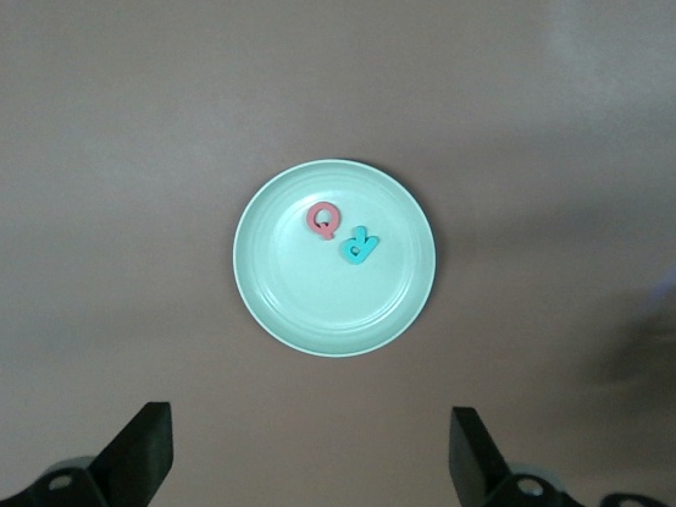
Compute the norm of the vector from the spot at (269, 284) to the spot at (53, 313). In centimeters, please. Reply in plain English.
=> 25.1 cm or so.
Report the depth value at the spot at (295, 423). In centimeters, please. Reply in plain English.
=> Looks like 53.5 cm.
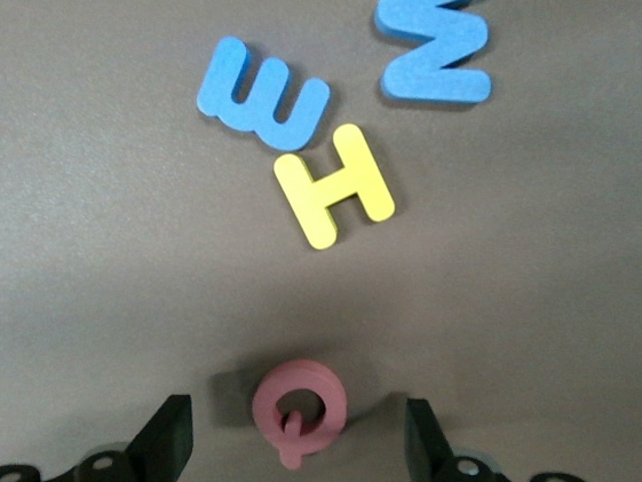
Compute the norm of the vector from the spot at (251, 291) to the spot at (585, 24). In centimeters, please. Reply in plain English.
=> 13.4 cm or so.
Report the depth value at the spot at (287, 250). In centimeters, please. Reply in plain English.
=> Looks like 14.9 cm.
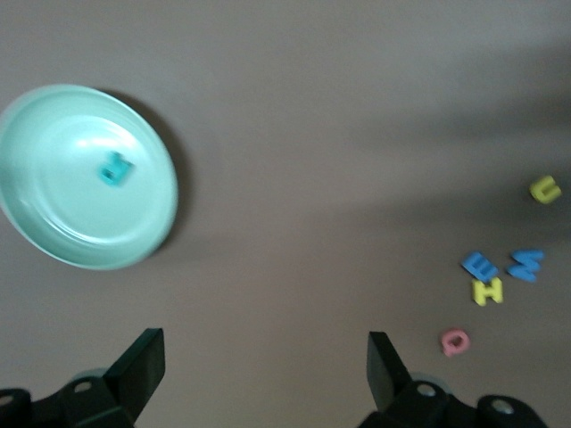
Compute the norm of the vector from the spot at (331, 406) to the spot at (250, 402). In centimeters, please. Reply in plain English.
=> 11.3 cm or so.
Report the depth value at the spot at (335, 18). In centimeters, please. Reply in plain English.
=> Looks like 34.4 cm.
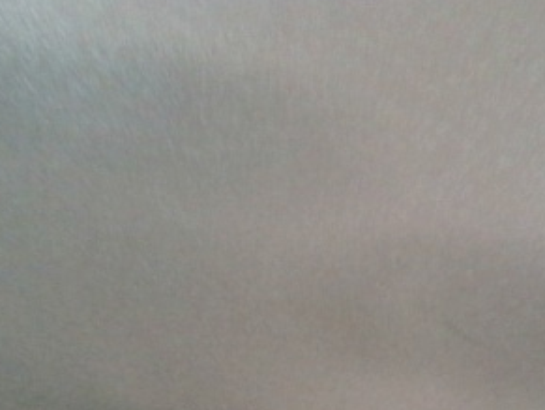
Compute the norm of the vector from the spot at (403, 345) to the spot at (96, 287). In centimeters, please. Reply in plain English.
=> 7.0 cm or so.
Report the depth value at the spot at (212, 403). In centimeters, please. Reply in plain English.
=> Looks like 16.6 cm.
